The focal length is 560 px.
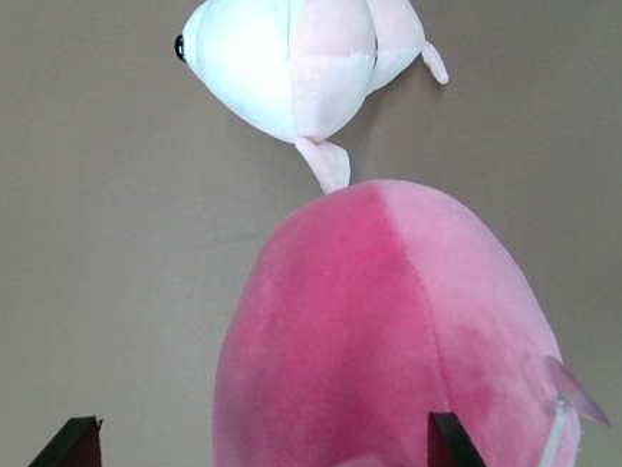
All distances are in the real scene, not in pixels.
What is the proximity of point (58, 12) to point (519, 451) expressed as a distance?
1.505 feet

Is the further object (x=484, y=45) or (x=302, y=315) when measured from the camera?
(x=484, y=45)

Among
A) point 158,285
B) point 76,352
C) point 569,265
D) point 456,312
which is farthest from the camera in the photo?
point 76,352

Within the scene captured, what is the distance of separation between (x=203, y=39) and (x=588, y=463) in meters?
0.595

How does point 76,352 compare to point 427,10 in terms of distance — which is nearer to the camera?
point 427,10

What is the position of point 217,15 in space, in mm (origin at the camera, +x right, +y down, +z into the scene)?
(-51, -118, 297)

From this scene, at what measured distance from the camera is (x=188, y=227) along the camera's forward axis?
52.0cm

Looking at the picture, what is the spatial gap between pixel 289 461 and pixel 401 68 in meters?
0.311

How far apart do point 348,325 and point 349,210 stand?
0.049 m

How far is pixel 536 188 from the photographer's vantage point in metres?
0.486

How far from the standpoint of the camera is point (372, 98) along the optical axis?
457 mm

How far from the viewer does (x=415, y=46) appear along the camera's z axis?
39.5cm

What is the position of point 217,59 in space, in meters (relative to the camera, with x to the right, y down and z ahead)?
(-0.051, -0.095, 0.302)

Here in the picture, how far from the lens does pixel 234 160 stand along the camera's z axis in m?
0.489

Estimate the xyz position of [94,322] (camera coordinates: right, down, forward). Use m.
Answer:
(-0.224, 0.092, 0.571)

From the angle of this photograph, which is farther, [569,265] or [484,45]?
[569,265]

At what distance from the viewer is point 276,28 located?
0.929 feet

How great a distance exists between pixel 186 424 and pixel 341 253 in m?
0.497

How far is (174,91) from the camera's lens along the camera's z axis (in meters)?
0.467

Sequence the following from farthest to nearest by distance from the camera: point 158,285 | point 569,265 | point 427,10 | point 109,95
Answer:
point 158,285
point 569,265
point 109,95
point 427,10

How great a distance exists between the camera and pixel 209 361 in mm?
581

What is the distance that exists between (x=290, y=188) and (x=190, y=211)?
9.7 cm

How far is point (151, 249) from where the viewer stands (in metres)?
0.532
